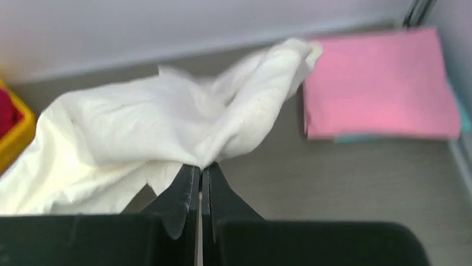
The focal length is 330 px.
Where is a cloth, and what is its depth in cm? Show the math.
Location: (378, 85)
Edges: (303, 88), (447, 83)
Size in the image = sqrt((447 - 303)**2 + (88 - 83)**2) = 144 px
Actual size ~ 23.8 cm
Depth = focal length * actual size / size in the image = 330 * 23.8 / 144 = 54.5 cm
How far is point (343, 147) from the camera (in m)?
0.574
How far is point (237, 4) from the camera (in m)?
0.624
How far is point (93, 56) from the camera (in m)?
0.727
